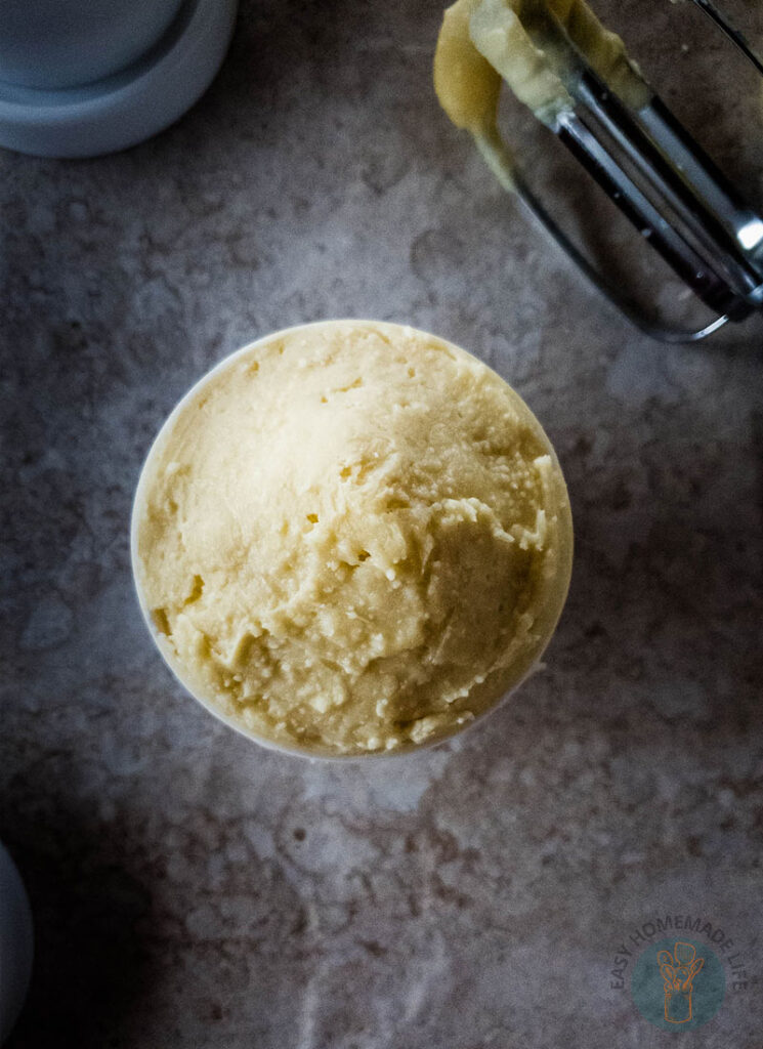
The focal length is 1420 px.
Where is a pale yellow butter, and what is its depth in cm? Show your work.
Location: (351, 538)
Opposite edges: (137, 576), (568, 504)
Apparent size = sqrt((568 - 137)**2 + (576 - 504)**2) = 437 px
Actual size ~ 8.3 cm
Distance from the camera = focal length * actual size / apparent size = 1420 * 8.3 / 437 = 27.0 cm
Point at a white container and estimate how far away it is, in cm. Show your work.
Location: (155, 632)
Opposite edges: (177, 403), (404, 755)
Apparent size = sqrt((404 - 177)**2 + (755 - 403)**2) = 419 px
Actual size ~ 8.2 cm
Distance from the camera = focal length * actual size / apparent size = 1420 * 8.2 / 419 = 27.8 cm
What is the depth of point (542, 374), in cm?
32.4
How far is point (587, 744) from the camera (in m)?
0.320
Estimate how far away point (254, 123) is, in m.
0.326
